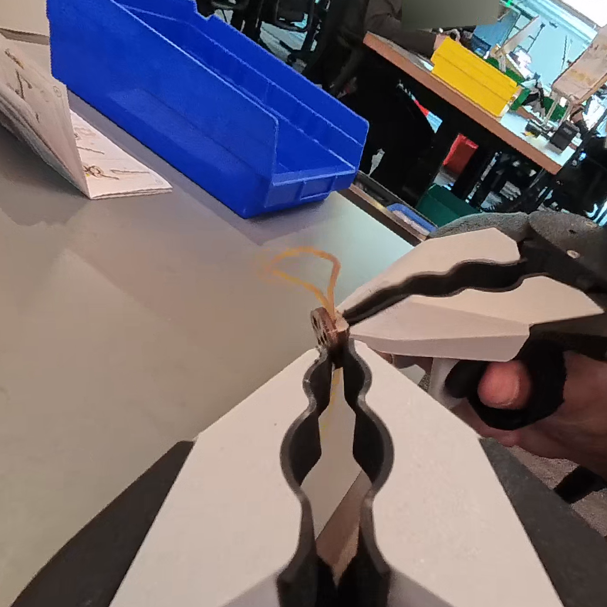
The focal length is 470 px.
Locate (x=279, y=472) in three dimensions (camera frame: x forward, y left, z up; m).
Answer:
(0.084, 0.004, -0.032)

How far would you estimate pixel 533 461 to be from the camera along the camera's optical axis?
0.566 meters

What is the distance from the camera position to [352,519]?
26.1cm

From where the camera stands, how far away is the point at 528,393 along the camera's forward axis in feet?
0.596

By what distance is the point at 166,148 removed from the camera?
536 millimetres

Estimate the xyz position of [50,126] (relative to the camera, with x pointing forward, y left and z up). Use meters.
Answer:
(0.382, 0.174, 0.114)

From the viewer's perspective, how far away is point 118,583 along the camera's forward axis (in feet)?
0.209

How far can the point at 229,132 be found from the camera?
1.588 ft

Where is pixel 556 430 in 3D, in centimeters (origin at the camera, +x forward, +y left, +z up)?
(23.1, -13.5, -6.9)

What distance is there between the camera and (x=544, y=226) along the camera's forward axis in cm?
21.5

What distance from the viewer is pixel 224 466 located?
0.284ft

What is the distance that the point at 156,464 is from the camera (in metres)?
0.088
